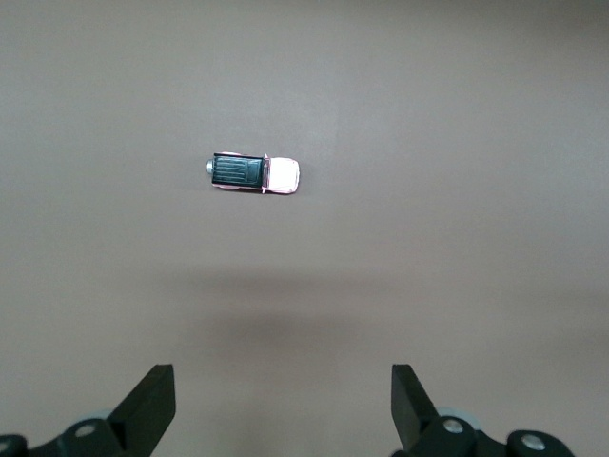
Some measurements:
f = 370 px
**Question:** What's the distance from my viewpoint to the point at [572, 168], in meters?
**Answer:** I'd say 0.58 meters.

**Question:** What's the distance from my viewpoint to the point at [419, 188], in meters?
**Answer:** I'd say 0.57 meters.

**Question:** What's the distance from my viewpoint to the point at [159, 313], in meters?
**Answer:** I'd say 0.57 meters.

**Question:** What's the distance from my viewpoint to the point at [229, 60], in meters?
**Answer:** I'd say 0.53 meters.

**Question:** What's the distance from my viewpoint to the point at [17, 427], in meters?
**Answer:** I'd say 0.59 meters.

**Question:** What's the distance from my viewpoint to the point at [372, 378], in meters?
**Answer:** I'd say 0.60 meters.

